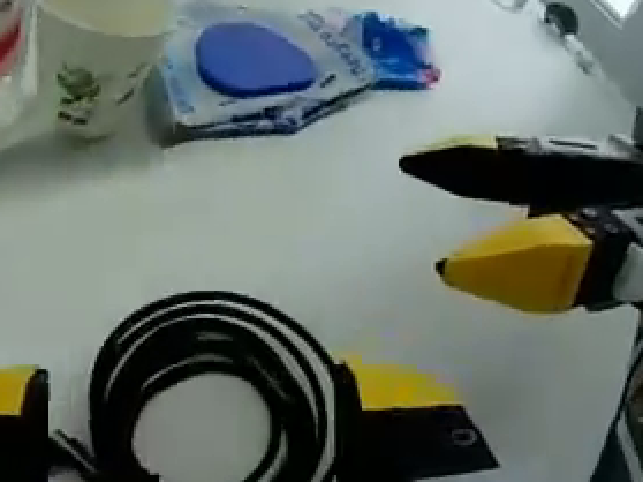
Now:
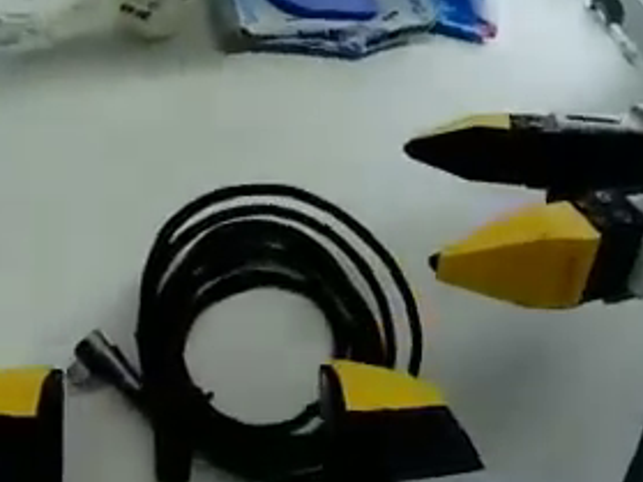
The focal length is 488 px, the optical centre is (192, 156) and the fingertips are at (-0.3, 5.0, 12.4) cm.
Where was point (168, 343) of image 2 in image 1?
[118, 434]
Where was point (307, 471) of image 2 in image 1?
out of view
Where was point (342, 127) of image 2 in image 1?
[280, 208]
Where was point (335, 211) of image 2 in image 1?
[268, 309]
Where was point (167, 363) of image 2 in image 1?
[118, 450]
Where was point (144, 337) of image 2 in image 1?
[97, 432]
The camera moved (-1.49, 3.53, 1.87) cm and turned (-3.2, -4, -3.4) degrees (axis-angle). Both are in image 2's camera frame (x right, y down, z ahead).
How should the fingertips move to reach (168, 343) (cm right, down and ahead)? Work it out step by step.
Same point in image 1: (118, 434)
Lens distortion: too large to triangulate
Estimated depth ≈ 15.2 cm
Right of the camera ≈ -0.8 cm
Down from the camera ≈ 6.1 cm
From the fingertips = (right, down, depth) - fingertips = (-0.8, 6.1, 15.2) - (-0.3, 5.0, 12.4) = (-0.5, 1.1, 2.8) cm
Is that point where the fingertips would close? no
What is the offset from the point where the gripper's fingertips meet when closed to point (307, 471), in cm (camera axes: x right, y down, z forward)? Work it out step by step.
Same point in image 1: out of view, so can't triangulate
Estimated depth ≈ 14.0 cm
Right of the camera ≈ 4.0 cm
Down from the camera ≈ 10.9 cm
From the fingertips = (right, down, depth) - fingertips = (4.0, 10.9, 14.0) - (-0.3, 5.0, 12.4) = (4.3, 5.9, 1.6) cm
Is that point where the fingertips would close? no
